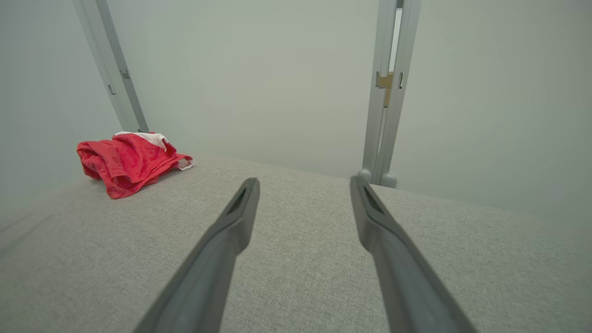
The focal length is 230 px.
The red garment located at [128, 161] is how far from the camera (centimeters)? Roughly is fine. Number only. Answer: 37
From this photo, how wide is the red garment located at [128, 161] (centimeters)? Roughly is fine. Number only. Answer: 16
